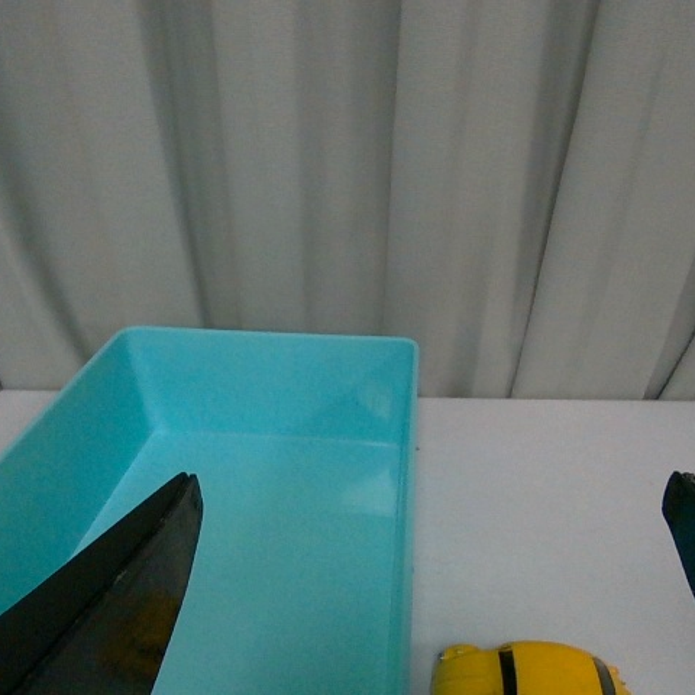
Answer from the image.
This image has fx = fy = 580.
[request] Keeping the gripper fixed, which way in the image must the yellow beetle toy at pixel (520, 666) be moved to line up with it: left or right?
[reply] left
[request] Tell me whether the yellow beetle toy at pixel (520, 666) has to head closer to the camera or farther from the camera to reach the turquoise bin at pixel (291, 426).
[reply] farther
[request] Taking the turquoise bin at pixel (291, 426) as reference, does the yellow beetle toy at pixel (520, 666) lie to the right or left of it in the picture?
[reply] right
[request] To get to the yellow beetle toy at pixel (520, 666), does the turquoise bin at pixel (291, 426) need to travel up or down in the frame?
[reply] down
